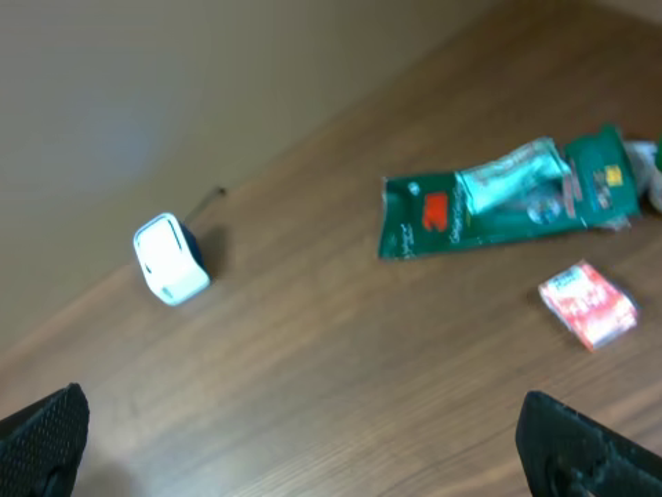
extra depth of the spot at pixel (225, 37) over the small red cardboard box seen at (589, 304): 22.3 cm.
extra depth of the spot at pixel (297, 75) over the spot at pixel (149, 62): 10.6 cm.
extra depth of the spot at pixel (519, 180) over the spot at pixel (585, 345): 8.5 cm.
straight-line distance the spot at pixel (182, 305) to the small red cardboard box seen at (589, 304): 57.7 cm.
